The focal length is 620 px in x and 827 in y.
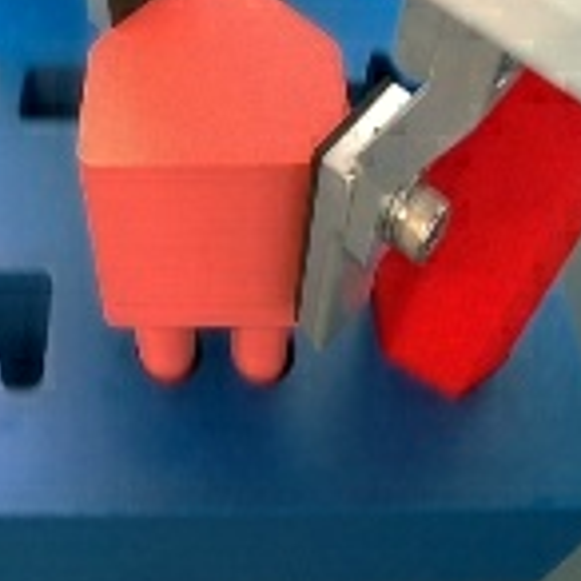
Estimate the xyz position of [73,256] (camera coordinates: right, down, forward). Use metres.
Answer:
(-0.065, -0.008, 0.181)

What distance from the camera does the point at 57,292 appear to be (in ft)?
0.57

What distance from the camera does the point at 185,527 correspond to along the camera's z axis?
15.6 centimetres

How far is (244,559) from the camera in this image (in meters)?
0.17

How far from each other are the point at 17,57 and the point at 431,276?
0.16 m

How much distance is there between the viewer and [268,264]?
0.433 ft

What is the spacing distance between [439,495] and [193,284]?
0.259 ft

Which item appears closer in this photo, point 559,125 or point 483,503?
point 559,125

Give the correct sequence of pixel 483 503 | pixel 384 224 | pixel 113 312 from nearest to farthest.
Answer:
pixel 384 224 < pixel 113 312 < pixel 483 503

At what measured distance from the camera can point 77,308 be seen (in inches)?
6.83

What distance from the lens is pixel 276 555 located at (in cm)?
17.4

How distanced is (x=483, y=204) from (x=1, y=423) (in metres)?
0.12

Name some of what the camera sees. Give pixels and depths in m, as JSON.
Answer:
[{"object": "blue board", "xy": [145, 475], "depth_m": 0.154}, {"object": "bright red post", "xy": [503, 236], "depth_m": 0.147}]

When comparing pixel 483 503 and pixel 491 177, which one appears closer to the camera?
pixel 491 177

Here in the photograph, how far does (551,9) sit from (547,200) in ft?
0.24

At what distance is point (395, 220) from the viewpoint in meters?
0.12

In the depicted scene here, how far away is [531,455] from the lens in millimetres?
177

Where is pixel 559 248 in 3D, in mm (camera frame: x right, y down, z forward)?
(59, -7, 148)
